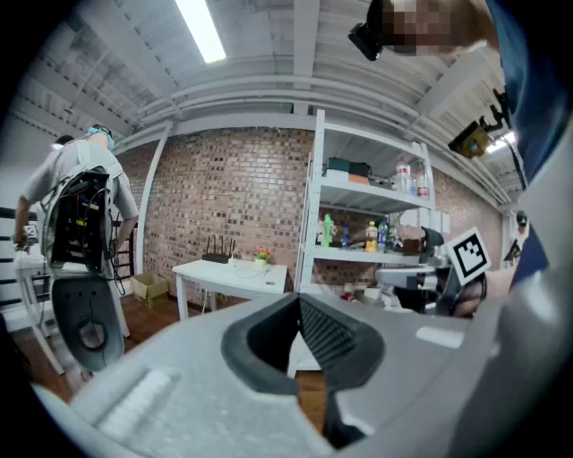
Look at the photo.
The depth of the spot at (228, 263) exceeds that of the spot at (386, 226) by 0.31 m.
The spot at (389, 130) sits 1.40 m from the camera.
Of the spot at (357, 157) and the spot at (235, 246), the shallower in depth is the spot at (357, 157).
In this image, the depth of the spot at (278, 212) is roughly 1.35 m.
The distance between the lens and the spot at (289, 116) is 1.37 m.
